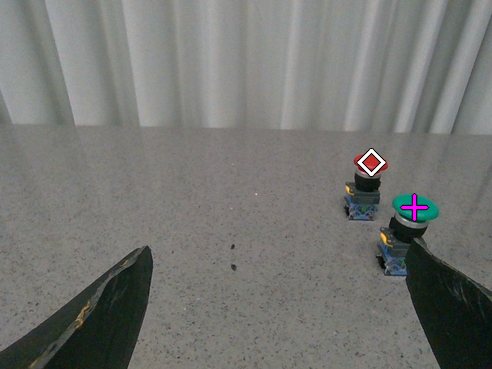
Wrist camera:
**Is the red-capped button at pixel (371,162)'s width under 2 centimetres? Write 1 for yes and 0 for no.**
0

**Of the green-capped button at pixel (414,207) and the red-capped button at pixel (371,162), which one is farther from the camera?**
red-capped button

